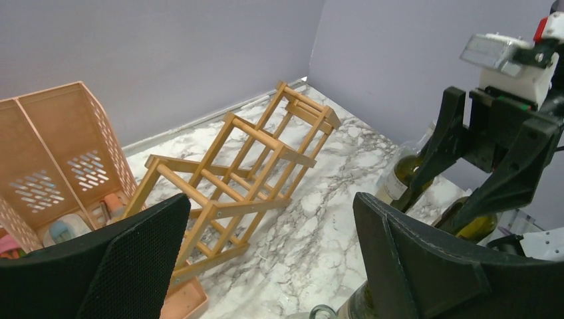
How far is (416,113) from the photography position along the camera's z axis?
0.867m

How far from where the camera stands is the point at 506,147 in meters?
0.285

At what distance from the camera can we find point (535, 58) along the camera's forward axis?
0.755ft

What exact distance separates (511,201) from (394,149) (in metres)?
0.618

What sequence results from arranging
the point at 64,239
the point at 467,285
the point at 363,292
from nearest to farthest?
the point at 467,285 < the point at 363,292 < the point at 64,239

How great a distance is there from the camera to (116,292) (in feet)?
0.278

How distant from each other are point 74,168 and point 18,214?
4.32 inches

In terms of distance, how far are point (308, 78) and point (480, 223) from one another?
79.9 centimetres

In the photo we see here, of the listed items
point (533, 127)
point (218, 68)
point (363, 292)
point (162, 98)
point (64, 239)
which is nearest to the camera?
point (533, 127)

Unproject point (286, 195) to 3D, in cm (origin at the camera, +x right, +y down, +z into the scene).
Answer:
(0.5, 7.5, 66.3)

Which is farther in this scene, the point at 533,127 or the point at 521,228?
the point at 521,228

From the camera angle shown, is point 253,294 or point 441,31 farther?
point 441,31

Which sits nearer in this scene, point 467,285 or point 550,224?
point 467,285

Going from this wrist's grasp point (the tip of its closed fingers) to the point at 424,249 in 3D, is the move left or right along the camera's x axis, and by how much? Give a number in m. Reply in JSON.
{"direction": "right", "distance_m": 0.046}

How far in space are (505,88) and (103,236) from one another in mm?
333

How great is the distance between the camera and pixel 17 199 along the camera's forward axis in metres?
0.465

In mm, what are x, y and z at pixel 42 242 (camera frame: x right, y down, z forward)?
(-436, 143, 512)

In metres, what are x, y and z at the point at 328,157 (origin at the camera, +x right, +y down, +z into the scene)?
(0.122, -0.016, 0.810)

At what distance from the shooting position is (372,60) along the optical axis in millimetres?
894

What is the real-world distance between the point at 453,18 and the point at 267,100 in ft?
1.822

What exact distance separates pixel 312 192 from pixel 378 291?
600 millimetres

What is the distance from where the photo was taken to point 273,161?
18.04 inches

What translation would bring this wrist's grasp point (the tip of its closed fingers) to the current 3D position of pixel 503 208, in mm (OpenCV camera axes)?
(227, 27, 136)

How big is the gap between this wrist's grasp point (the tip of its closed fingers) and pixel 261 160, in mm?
546

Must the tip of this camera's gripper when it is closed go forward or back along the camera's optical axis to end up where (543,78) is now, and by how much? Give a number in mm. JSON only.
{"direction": "forward", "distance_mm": 90}

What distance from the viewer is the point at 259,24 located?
0.784m

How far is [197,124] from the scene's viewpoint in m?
0.815
